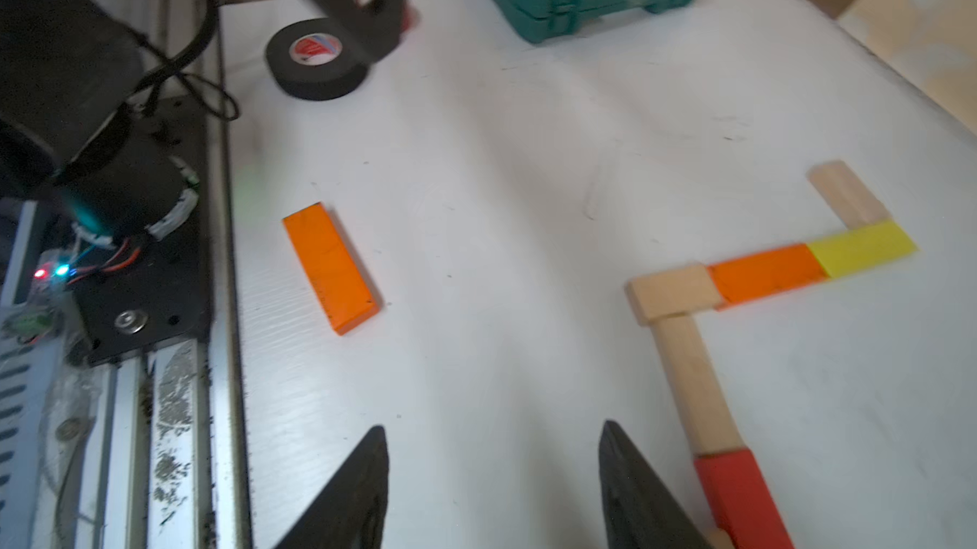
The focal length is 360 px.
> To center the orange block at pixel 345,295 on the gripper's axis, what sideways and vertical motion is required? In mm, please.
92 millimetres left; 49 millimetres down
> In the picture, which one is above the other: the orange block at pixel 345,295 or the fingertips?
the orange block at pixel 345,295
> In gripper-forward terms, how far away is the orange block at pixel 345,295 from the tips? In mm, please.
136 millimetres
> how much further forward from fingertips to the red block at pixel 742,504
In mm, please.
56 millimetres
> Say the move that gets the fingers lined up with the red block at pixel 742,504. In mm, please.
140 millimetres right; 120 millimetres down
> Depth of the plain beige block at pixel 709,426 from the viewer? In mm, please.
215 millimetres
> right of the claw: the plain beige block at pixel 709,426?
yep
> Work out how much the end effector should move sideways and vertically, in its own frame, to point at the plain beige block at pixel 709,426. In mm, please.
133 millimetres right; 100 millimetres down
